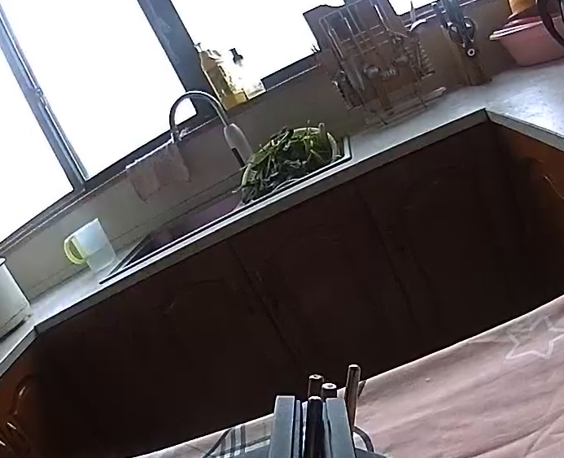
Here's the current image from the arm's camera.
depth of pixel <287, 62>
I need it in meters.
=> 1.815 meters, roughly.
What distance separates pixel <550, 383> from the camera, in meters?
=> Roughly 0.336 meters from the viewpoint.
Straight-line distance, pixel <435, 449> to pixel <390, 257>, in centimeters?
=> I get 91.0 centimeters.
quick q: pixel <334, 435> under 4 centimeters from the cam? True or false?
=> false
